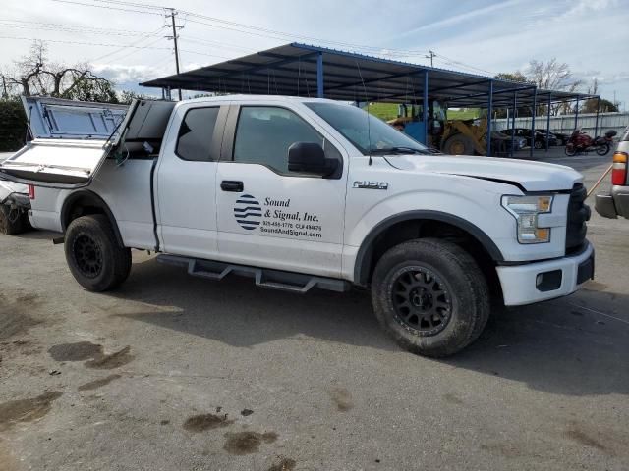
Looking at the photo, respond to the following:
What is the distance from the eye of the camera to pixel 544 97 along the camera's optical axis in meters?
31.0

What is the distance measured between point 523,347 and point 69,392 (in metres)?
3.28

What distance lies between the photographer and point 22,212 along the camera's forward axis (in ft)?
29.1

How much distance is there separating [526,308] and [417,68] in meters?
13.4

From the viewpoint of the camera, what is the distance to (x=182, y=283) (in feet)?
19.1

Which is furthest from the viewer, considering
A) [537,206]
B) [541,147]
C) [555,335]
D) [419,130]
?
[541,147]

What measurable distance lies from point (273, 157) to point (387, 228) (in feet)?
3.83

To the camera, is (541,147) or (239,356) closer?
(239,356)

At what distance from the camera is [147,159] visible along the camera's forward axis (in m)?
4.91

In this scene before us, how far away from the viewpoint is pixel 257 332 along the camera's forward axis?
14.3 ft

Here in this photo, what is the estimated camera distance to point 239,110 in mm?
4516

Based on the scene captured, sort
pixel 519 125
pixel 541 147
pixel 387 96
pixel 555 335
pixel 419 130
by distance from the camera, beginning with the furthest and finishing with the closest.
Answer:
pixel 519 125, pixel 541 147, pixel 387 96, pixel 419 130, pixel 555 335

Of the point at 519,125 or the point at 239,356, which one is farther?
the point at 519,125

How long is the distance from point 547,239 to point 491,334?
1.08m

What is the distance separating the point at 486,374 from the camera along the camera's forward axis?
138 inches

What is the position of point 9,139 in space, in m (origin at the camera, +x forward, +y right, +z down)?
(30.86, -18.55, -5.82)

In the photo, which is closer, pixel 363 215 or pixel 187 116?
pixel 363 215

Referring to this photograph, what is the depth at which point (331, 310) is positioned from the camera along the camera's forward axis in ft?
15.9

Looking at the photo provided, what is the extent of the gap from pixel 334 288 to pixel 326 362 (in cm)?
58

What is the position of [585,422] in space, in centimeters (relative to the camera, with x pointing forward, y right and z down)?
(289, 154, 106)

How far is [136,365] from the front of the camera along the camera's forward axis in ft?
12.3

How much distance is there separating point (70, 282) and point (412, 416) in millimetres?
4565

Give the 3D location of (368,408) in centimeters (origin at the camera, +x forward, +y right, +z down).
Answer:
(308, 33, 105)
